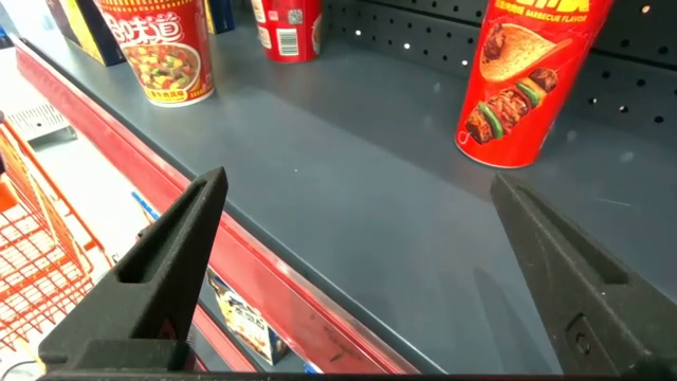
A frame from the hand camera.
From the camera, how far is the grey shelf deck at <349, 191> (inches)? No need to be exact. Just the number.
=> 9
From the camera, how far is the surface at <670, 248> (inches)? No need to be exact. Just the number.
=> 8
From the camera, how far is the surface at <523, 19> (inches)? No need to be exact. Just the number.
=> 7
From the camera, how far is the surface at <523, 67> (inches)? No need to be exact. Just the number.
=> 8
From the camera, how far is the surface at <268, 199> (inches)? No need to be exact. Just the number.
=> 9
